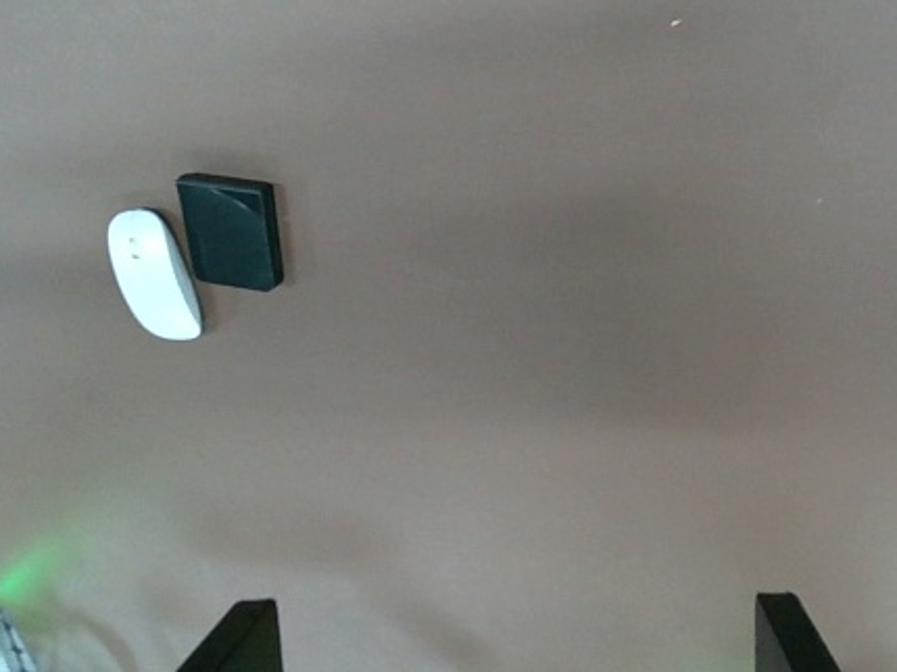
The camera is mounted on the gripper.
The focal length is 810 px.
From where this photo was taken, how far away is the small white oval mouse seen at column 153, row 276?

637 millimetres

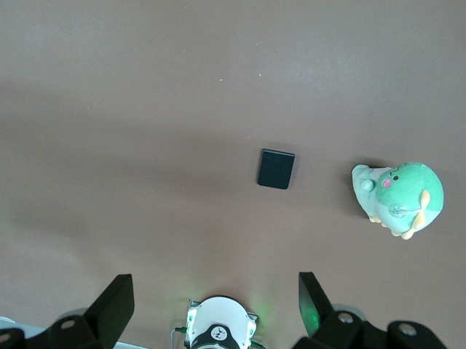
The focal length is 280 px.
From where this photo was taken, how far away is the green plush toy seen at column 400, row 198?

463 millimetres

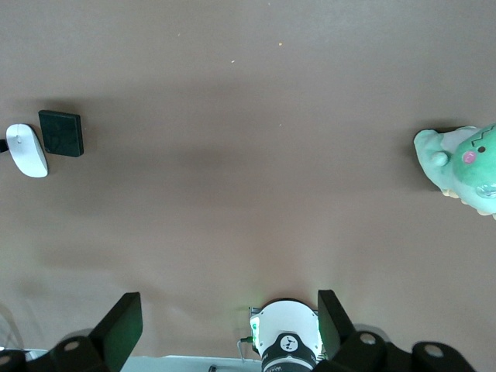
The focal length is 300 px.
From where this photo was taken, how far away is the green plush toy seen at column 457, row 159?

424 millimetres

